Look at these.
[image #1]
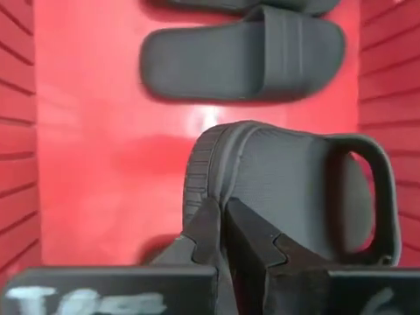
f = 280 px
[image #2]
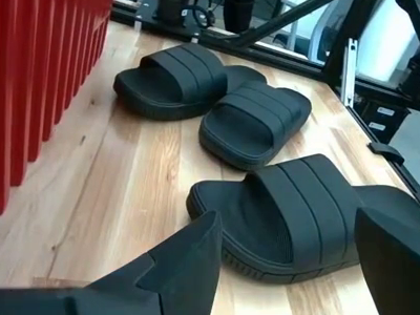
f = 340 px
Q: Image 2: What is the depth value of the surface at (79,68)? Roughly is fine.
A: roughly 15 inches
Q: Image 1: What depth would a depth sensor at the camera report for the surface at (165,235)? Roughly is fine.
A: roughly 13 inches
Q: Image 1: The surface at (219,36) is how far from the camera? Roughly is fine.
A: roughly 13 inches
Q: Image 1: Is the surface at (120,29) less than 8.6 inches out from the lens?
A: no
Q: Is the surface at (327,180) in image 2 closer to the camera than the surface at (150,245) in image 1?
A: yes
